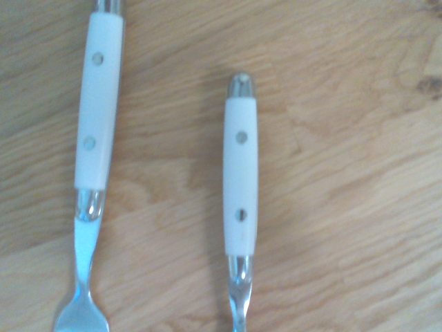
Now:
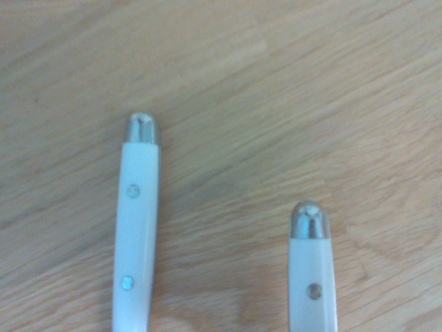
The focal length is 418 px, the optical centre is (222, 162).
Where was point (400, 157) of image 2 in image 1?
[339, 45]
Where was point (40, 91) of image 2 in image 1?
out of view
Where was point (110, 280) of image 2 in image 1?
[74, 144]
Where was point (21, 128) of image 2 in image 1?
out of view
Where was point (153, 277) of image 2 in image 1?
[114, 142]
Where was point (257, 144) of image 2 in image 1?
[214, 26]
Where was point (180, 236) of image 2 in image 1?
[140, 108]
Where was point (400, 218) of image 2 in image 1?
[333, 100]
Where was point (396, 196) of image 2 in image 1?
[332, 81]
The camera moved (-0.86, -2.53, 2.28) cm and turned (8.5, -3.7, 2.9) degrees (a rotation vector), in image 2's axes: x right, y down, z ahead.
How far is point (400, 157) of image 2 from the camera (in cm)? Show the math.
Match in image 1: (339, 45)
Lens distortion: small
With the camera's turn undone = (339, 45) rotated by (-8.5, 3.7, -2.9) degrees = (360, 102)
Shift in y = 102 − 157 = -55 px
Pixels from centre = 102 − 162 = -60 px
Depth = (focal length × move down − pixels from centre × move ahead) / shift = (418 × (-2.53) − (-60) × 2.28) / (-55) = (-1057.54 − (-136.8)) / (-55) = -920.74 / (-55) = 16.7 cm
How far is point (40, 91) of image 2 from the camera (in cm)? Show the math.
Match in image 1: out of view, so can't triangulate
Estimated depth ≈ 18.7 cm
